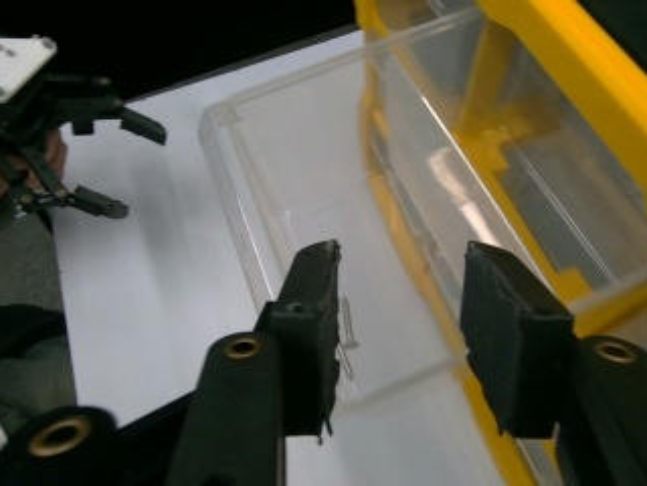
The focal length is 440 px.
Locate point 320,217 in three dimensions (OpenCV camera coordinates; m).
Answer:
(-0.002, -0.027, 0.475)

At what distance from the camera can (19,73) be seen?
12.70 inches

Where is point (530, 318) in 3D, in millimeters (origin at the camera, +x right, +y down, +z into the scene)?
(33, 12, 68)

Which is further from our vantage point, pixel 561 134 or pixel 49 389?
pixel 49 389

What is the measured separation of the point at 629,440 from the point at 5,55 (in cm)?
40.3

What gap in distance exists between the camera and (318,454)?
370mm

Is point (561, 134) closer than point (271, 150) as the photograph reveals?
No

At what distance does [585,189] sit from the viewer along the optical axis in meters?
0.21

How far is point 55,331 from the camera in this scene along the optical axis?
586 mm

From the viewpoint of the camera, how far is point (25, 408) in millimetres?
486

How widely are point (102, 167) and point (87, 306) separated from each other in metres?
0.17

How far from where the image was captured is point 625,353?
0.06 meters

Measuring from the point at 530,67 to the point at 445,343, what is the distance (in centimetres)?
26.2

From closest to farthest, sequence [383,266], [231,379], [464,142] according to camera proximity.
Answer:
[231,379]
[464,142]
[383,266]

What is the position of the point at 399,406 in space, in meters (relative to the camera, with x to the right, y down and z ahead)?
(0.067, 0.142, 0.379)

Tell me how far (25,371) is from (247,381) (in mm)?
555

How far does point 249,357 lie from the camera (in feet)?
0.22

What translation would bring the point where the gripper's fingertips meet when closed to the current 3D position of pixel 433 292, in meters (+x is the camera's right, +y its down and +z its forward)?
(0.085, 0.039, 0.289)

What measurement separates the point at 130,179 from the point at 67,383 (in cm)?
23.2

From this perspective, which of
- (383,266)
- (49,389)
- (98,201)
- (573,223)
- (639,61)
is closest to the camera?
(639,61)

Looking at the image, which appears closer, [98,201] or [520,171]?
[520,171]

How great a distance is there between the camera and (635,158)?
117 mm

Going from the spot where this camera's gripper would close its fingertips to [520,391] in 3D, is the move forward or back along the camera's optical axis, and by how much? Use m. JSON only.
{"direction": "back", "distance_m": 0.040}

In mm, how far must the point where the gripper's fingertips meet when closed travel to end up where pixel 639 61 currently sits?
97

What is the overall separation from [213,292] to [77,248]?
0.16 metres

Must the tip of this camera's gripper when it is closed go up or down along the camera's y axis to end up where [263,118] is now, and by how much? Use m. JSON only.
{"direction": "up", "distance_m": 0.055}

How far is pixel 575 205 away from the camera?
0.21 meters
